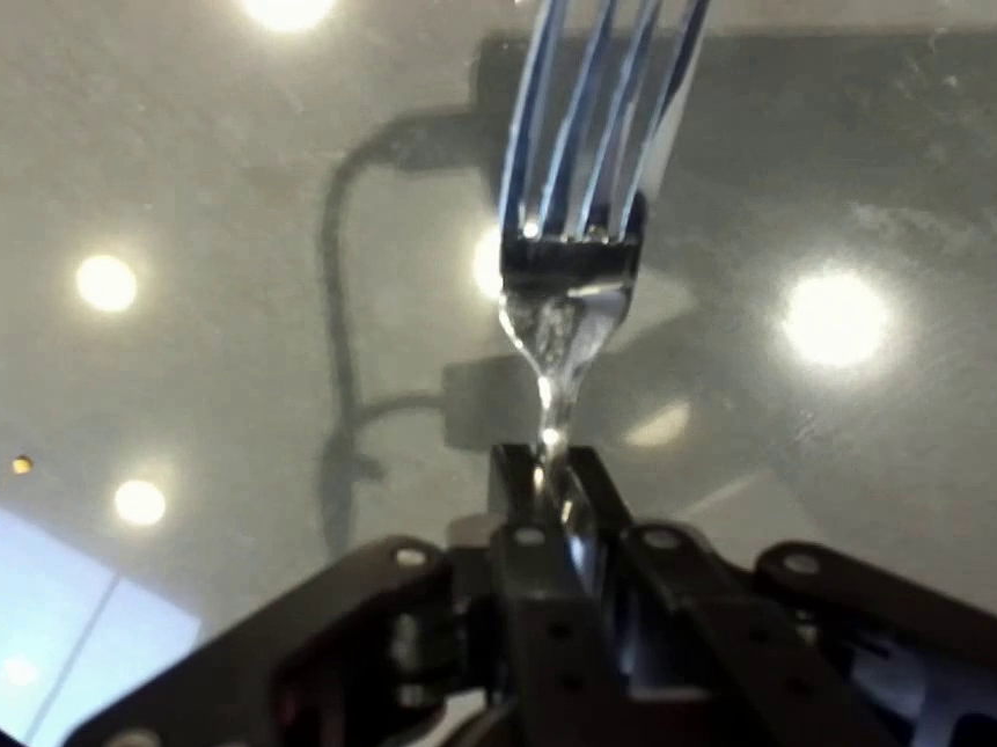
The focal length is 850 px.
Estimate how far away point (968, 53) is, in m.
0.21
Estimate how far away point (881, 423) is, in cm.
26.9
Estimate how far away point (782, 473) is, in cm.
28.3
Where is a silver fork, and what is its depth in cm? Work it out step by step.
Pixel: (569, 233)
Edge pixels: (500, 214), (639, 250)
Size in pixels = sqrt((639 - 500)^2 + (250 - 214)^2) = 144 px
Real size ≈ 2.6 cm
Depth = focal length * real size / size in pixels = 850 * 2.6 / 144 = 15.3 cm
